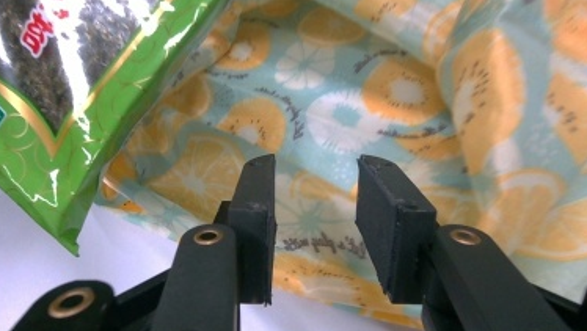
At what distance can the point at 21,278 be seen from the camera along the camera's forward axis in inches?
7.25

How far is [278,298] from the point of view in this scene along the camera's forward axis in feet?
0.477

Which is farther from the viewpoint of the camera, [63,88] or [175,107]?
[175,107]

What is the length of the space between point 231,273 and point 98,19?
9.9cm

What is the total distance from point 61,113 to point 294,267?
104mm

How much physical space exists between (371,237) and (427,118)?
4.21 inches

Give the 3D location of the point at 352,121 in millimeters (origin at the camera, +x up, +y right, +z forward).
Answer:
(24, 31, 183)

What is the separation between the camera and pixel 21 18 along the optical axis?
0.112 m

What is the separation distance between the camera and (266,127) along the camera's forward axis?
0.638ft

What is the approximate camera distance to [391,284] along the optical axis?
81 mm

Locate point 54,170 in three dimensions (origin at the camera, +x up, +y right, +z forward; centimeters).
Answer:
(-0.2, -8.1, 11.4)

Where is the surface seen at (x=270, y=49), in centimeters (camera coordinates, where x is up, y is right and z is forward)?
(8.0, -1.6, 23.5)

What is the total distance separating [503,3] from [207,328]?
124 millimetres

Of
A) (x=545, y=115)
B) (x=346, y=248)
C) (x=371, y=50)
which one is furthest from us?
(x=371, y=50)

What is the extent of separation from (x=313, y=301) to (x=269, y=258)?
3.01 inches

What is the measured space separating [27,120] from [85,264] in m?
0.096

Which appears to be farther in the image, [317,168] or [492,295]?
[317,168]

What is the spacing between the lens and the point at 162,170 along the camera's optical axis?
17.2cm

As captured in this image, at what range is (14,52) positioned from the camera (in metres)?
0.113

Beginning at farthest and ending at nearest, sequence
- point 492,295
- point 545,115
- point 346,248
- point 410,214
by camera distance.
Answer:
point 346,248, point 545,115, point 410,214, point 492,295

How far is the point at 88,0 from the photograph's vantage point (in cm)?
10.9

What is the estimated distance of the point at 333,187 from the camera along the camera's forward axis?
0.542ft

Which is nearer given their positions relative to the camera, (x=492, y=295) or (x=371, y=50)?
(x=492, y=295)
